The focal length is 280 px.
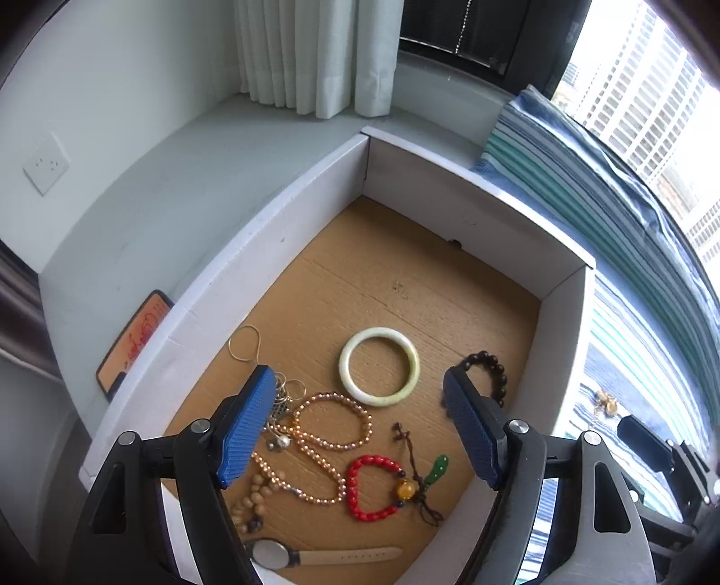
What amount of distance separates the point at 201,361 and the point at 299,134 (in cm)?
39.4

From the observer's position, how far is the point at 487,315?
29.1cm

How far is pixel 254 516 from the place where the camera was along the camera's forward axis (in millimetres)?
187

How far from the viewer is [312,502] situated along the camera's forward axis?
20.2 cm

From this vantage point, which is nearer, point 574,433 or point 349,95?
point 574,433

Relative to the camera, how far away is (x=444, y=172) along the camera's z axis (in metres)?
0.258

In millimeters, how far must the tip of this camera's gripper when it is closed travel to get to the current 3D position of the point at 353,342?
127

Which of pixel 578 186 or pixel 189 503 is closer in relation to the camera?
pixel 189 503

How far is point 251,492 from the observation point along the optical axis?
0.198 m

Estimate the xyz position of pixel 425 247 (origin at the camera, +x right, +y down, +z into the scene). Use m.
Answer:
(0.081, -0.060, 0.322)

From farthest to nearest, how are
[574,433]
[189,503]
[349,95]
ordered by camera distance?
[349,95]
[574,433]
[189,503]

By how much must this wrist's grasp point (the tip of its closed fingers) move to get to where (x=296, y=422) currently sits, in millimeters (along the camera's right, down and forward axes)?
(-56, 79, 101)

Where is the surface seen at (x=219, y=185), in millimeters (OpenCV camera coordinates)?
(-210, -170, 358)

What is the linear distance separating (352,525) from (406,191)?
1.183ft

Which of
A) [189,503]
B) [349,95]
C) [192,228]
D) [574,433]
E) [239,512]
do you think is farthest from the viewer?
[349,95]

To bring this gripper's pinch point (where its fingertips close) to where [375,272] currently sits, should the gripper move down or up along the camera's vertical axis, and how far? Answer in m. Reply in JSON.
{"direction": "up", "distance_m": 0.062}

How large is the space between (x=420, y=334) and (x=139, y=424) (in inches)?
11.30

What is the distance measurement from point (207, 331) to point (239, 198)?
216mm

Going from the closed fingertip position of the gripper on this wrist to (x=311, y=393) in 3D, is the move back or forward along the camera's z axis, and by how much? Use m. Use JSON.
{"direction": "forward", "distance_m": 0.116}

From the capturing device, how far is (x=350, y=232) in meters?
0.323

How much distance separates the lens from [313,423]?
0.234 metres

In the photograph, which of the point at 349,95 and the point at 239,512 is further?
the point at 349,95

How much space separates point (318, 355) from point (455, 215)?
213 millimetres

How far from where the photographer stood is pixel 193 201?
344 millimetres

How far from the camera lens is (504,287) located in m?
0.307

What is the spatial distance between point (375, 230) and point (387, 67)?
32.4 centimetres

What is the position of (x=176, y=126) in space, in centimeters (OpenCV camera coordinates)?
(-40.1, -37.9, 42.7)
